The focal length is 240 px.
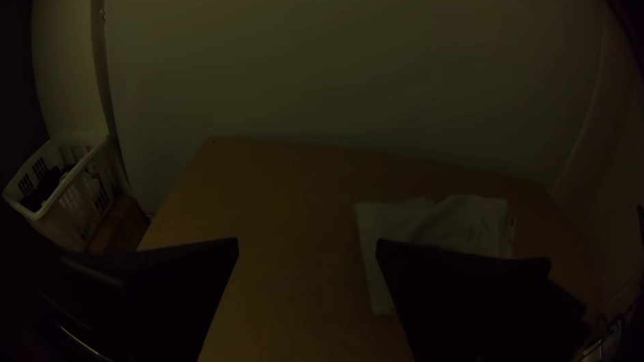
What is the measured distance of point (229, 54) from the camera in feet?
1.48

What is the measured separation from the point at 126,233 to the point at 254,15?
0.81 m

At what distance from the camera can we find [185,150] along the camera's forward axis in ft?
1.96

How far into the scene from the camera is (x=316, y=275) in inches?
12.07

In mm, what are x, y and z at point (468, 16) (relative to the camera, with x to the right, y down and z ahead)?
(366, -402, 384)

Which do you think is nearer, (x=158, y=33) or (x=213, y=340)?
(x=213, y=340)

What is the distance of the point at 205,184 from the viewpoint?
0.42 meters

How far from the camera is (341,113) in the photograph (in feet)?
1.81

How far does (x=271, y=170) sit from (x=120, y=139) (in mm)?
569

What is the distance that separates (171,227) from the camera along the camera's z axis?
323mm

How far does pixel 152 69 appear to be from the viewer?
0.44 meters

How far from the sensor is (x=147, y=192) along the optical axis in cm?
68.6

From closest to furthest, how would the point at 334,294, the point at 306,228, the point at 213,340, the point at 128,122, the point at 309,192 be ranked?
the point at 213,340
the point at 334,294
the point at 306,228
the point at 309,192
the point at 128,122

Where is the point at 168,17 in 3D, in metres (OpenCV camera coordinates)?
(-0.359, -0.400, 0.369)

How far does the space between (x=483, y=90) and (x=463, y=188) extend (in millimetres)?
279

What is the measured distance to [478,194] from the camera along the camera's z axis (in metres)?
0.53

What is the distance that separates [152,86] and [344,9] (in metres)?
0.52

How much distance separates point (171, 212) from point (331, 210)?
0.936 ft

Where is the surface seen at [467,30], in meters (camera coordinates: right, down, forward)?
(0.366, -0.369, 0.408)

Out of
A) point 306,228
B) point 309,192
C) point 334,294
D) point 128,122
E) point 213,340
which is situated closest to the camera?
point 213,340

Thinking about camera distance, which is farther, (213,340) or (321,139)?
(321,139)

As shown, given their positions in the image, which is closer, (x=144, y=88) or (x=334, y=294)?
(x=334, y=294)

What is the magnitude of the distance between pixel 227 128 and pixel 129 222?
542 mm
